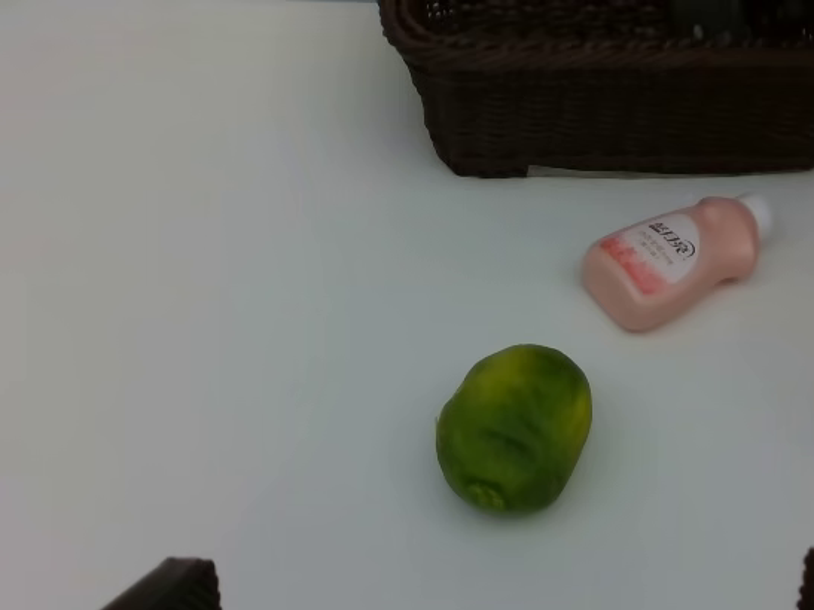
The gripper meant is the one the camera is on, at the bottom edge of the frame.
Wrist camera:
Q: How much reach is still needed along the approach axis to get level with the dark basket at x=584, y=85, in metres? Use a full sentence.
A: The approach-axis offset between the TCP and the dark basket at x=584, y=85 is 0.360 metres.
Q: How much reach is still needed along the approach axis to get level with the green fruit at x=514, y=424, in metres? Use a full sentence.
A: The approach-axis offset between the TCP and the green fruit at x=514, y=424 is 0.217 metres.
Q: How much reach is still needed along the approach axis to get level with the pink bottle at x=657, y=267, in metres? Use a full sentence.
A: The approach-axis offset between the TCP and the pink bottle at x=657, y=267 is 0.314 metres.
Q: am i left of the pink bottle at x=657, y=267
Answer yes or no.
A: Yes
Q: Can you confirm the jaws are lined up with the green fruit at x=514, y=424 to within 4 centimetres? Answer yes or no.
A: No
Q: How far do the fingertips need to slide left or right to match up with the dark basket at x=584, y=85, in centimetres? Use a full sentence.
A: Relative to the jaws, the side-to-side position of the dark basket at x=584, y=85 is 4.8 centimetres to the right.
